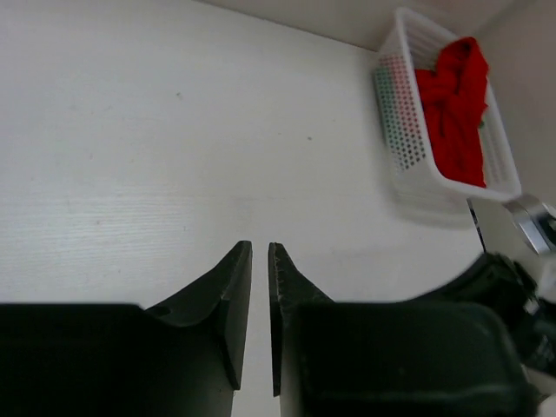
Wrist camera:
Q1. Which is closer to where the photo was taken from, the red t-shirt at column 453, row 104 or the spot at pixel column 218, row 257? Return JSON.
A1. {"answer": "spot at pixel column 218, row 257"}

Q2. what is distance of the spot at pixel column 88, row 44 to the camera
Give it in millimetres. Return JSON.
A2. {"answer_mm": 393}

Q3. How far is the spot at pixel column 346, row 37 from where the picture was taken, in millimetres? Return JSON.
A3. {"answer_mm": 644}

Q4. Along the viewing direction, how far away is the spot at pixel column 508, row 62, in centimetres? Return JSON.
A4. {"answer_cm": 67.0}

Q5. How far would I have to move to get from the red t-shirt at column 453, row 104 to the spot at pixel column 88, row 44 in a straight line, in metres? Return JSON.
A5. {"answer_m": 0.584}

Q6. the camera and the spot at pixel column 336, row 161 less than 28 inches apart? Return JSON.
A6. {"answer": true}

